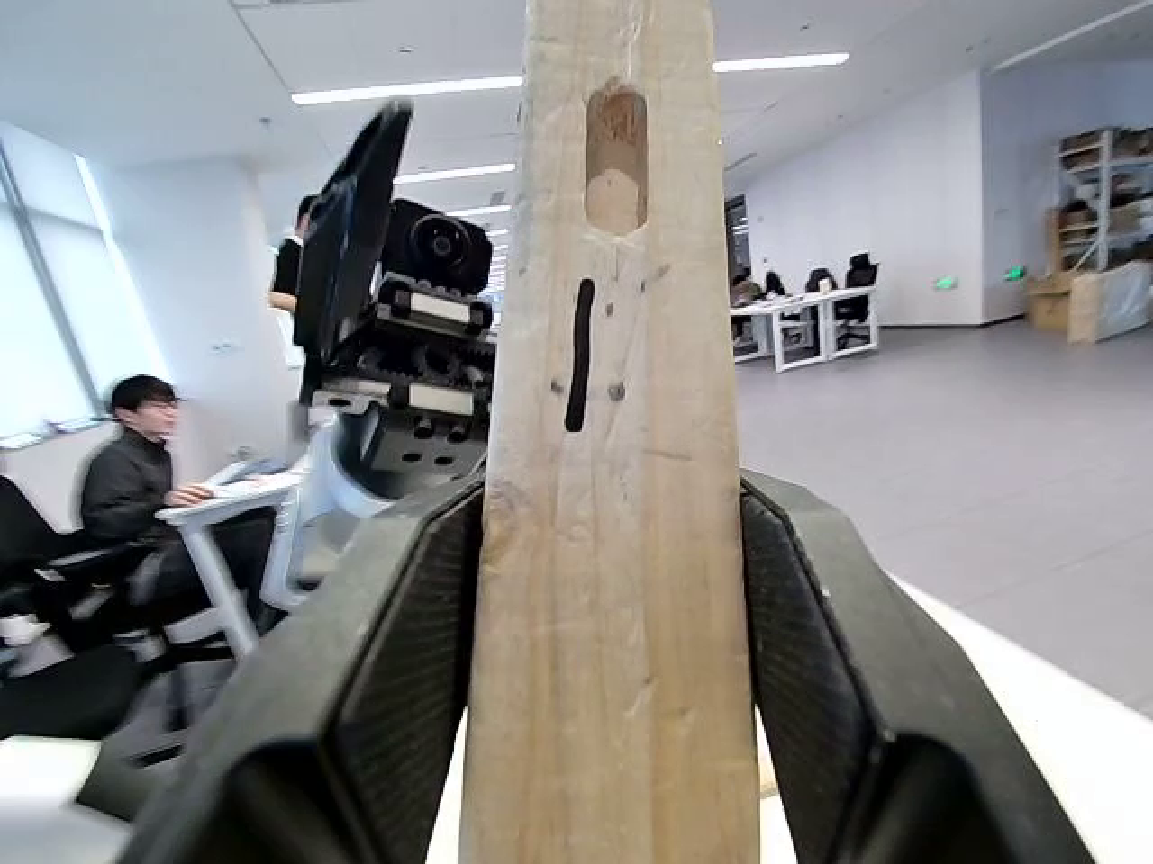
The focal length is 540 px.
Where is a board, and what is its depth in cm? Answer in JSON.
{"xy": [609, 751], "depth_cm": 7.3}
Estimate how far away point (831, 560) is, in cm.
6.3
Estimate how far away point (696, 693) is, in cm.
7.5
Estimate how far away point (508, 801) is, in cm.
7.2
